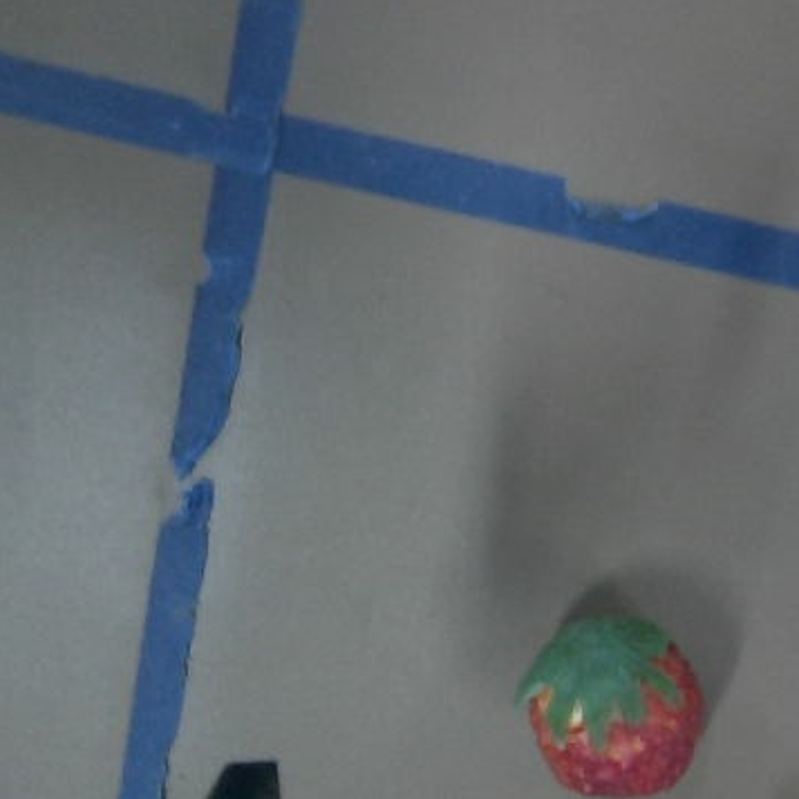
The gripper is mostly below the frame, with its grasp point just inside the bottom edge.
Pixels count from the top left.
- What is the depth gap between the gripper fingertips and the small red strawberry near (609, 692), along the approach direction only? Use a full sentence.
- To be level with the small red strawberry near (609, 692), the gripper must still advance 19 mm.
